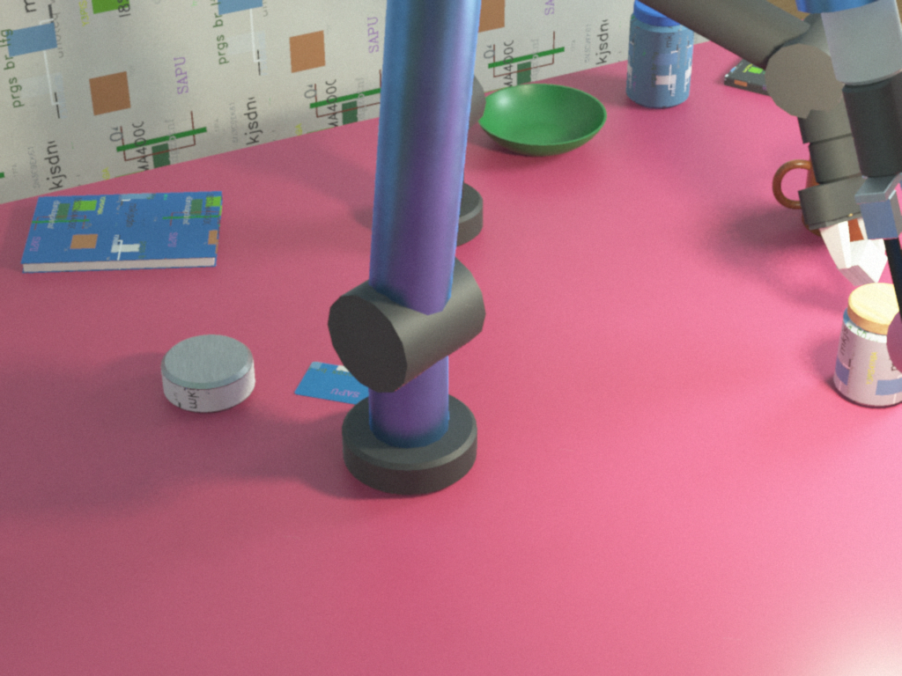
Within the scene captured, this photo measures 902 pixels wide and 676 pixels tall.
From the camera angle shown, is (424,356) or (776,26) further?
(776,26)

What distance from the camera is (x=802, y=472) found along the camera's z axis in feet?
5.05

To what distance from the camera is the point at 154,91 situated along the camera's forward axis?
2280mm

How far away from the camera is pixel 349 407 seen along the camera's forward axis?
1618mm

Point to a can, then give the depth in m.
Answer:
(208, 373), 1.604 m

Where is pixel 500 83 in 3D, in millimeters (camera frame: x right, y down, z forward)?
(72, -367, 2520)

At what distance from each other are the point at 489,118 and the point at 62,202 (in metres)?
0.50

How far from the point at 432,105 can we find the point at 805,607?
1.636 feet

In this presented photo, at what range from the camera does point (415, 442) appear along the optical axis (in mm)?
1510

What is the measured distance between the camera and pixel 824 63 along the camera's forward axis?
1599 millimetres

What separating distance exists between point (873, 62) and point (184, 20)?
1.38 m

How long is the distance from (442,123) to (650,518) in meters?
0.40

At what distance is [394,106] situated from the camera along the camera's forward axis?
1316 mm

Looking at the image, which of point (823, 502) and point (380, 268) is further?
point (823, 502)

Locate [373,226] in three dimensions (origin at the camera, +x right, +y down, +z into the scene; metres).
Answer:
(-0.063, -0.089, 1.405)

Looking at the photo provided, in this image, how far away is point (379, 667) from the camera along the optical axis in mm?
1348

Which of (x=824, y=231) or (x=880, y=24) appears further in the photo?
(x=824, y=231)

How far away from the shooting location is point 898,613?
1.39 meters

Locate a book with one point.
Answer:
(123, 232)
